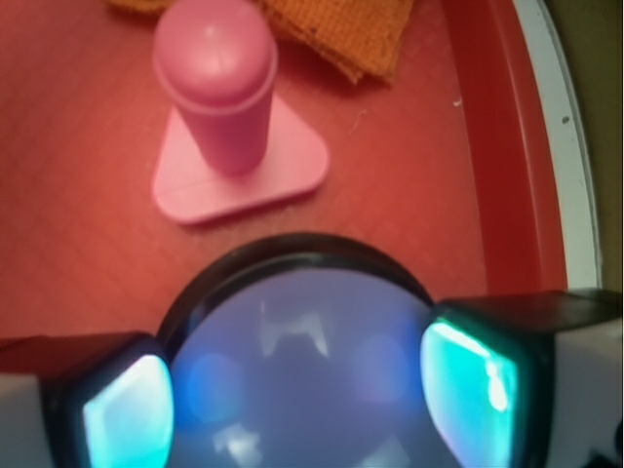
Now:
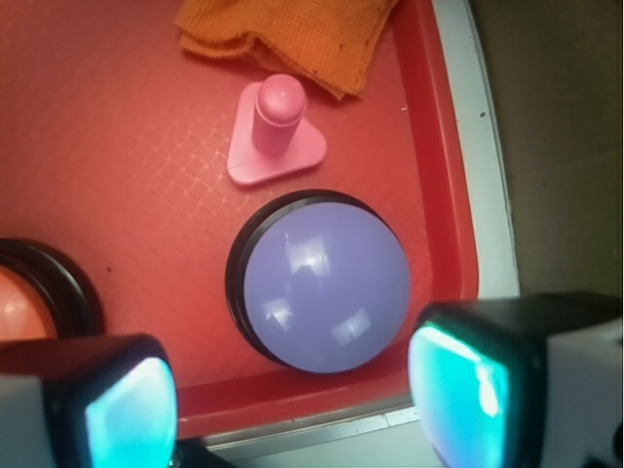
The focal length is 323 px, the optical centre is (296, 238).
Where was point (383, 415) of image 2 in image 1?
out of view
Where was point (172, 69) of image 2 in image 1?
[88, 33]
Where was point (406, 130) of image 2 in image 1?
[459, 137]
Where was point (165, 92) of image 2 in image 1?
[73, 67]
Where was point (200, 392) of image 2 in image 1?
out of view
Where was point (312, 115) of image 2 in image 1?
[308, 108]
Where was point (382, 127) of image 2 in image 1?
[422, 131]
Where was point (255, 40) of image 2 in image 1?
out of view
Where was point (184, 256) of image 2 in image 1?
[89, 335]
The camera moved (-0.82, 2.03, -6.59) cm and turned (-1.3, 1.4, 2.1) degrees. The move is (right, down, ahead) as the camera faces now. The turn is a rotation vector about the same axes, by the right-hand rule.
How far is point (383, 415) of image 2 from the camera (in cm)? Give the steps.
Match in image 1: out of view, so can't triangulate
Depth by eye ≈ 16.2 cm
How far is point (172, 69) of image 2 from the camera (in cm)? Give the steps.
Match in image 1: (88, 33)
Lens distortion: too large to triangulate
Depth by eye ≈ 15.7 cm
